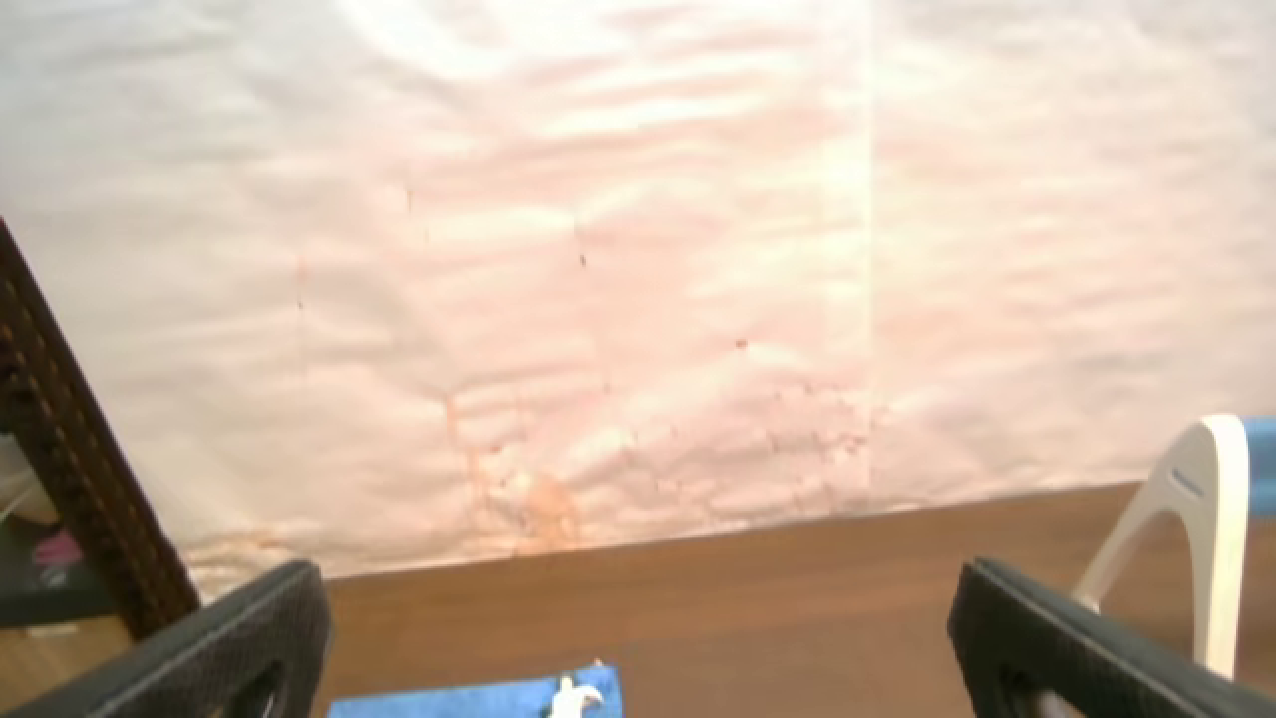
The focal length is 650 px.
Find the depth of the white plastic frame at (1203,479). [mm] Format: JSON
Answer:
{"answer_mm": 460}
